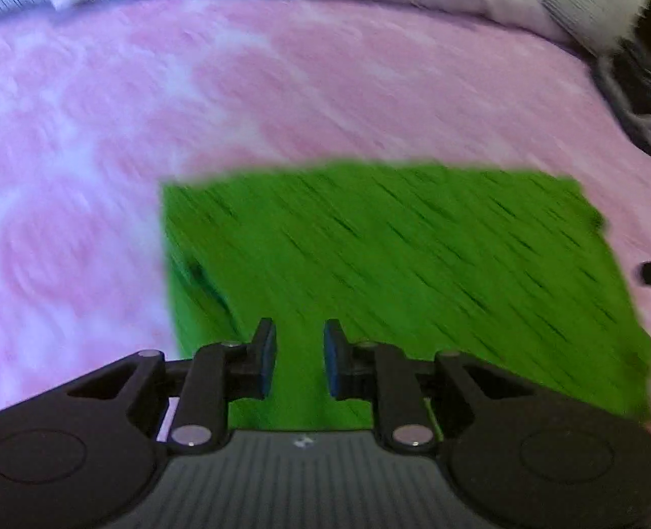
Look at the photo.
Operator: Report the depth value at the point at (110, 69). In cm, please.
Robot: Roughly 37.0 cm.
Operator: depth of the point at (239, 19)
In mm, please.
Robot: Roughly 470 mm.
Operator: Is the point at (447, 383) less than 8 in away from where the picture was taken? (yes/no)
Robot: Yes.
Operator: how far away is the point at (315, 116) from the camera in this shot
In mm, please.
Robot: Roughly 394 mm.
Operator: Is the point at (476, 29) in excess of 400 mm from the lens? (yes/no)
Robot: Yes.
